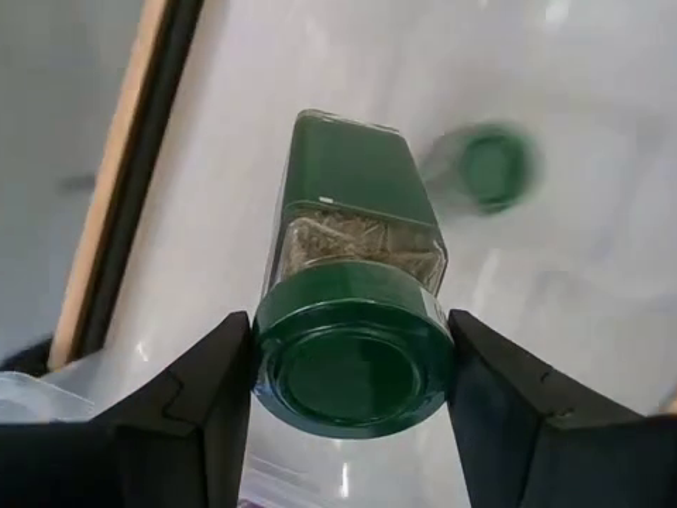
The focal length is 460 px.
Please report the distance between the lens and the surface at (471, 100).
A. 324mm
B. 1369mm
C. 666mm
A.
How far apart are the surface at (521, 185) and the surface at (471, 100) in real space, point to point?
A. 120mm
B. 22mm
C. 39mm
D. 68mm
D.
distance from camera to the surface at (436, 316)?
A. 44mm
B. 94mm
B.
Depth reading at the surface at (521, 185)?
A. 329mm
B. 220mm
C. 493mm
A.
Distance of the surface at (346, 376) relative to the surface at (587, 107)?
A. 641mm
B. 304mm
B.
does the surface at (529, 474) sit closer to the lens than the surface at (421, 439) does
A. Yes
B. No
A.
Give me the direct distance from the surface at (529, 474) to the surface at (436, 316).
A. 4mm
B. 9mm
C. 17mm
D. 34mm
D.
